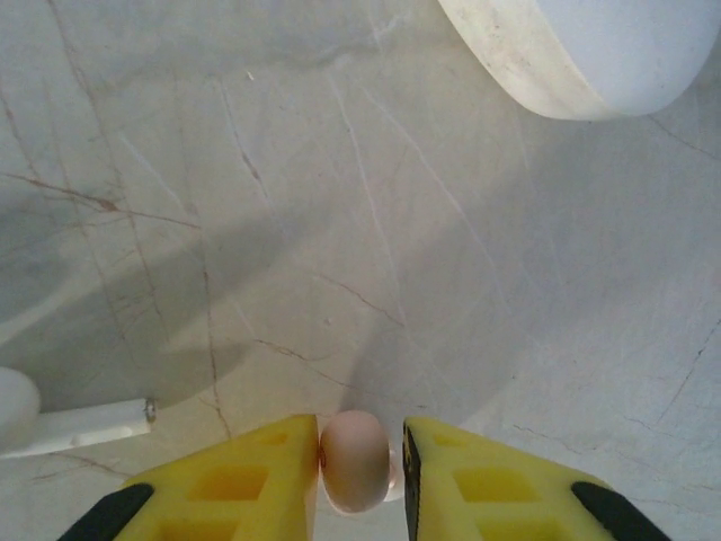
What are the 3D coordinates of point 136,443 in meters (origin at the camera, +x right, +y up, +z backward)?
(-0.040, -0.032, -0.081)

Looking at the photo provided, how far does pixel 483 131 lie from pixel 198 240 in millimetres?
63

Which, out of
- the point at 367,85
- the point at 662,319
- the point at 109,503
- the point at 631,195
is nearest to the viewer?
the point at 109,503

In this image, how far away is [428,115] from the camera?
88 mm

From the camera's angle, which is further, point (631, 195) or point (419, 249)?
point (631, 195)

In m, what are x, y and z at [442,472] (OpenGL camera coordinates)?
(0.013, -0.030, -0.066)

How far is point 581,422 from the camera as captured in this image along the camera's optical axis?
0.138 metres

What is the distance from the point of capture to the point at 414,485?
7.9 cm

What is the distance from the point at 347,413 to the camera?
9.3 centimetres

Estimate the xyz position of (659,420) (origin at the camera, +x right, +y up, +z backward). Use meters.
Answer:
(0.110, -0.054, -0.158)

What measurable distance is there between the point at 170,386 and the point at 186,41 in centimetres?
5.9

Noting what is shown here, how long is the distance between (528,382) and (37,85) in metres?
0.125

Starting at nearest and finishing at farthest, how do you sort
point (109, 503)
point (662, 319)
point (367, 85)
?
point (109, 503) < point (367, 85) < point (662, 319)

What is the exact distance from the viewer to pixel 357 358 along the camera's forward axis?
0.097m

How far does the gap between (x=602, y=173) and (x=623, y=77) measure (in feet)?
0.142

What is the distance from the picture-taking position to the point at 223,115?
7.3 cm

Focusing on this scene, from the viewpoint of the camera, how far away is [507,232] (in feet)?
0.343

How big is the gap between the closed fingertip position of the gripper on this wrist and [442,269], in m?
0.040

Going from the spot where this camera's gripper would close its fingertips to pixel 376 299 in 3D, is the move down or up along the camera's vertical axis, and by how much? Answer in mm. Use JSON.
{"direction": "up", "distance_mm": 29}

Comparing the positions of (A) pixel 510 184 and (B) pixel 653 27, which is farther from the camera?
(A) pixel 510 184

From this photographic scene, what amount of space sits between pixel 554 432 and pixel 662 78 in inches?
3.95

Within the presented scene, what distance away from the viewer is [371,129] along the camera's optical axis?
0.084 m

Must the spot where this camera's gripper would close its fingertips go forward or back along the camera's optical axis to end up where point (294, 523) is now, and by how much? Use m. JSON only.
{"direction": "back", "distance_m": 0.029}

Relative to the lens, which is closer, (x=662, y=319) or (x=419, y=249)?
(x=419, y=249)

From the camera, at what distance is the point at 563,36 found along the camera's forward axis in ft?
0.223

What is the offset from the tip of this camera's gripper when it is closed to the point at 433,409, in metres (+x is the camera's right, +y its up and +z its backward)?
(0.018, 0.001, -0.017)
